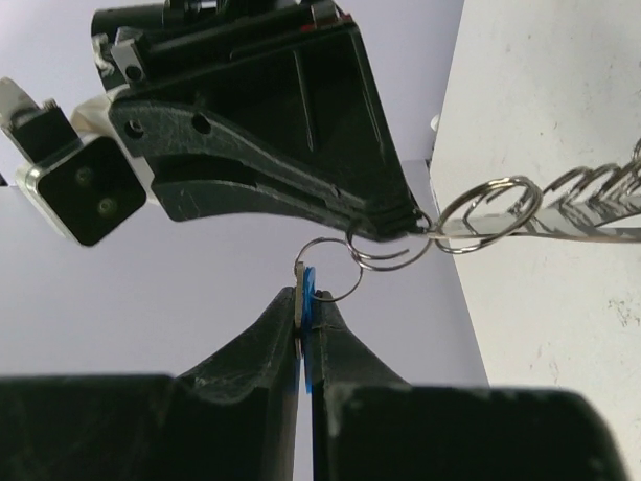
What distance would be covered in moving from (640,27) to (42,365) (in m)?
0.91

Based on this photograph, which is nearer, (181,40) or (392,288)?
(181,40)

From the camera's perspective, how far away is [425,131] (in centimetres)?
95.0

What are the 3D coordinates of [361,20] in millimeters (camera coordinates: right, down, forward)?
(68, -366, 755)

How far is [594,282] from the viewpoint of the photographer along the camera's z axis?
0.40 metres

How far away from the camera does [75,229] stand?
204 millimetres

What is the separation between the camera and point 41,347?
2.577 ft

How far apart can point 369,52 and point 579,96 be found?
476 millimetres

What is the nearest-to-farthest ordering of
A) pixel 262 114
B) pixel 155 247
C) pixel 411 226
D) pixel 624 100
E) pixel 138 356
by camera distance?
pixel 411 226 → pixel 262 114 → pixel 624 100 → pixel 138 356 → pixel 155 247

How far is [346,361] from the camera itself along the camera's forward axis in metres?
0.09

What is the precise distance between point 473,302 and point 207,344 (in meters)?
0.45

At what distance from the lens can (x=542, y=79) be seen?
1.519 ft

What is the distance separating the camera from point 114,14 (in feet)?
0.81

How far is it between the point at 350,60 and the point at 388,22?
67.4 centimetres

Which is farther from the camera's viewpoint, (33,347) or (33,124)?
(33,347)

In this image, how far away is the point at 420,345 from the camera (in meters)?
0.75

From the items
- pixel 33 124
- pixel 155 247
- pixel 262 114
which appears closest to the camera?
pixel 262 114

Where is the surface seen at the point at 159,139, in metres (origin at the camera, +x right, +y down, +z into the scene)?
(-0.063, -0.040, 0.178)

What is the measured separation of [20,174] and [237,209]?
9.5cm

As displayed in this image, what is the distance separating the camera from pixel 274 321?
0.11 m

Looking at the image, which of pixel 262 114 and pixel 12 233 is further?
pixel 12 233

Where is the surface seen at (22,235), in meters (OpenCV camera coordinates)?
(-0.615, -0.010, 0.930)

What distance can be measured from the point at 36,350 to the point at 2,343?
70 millimetres
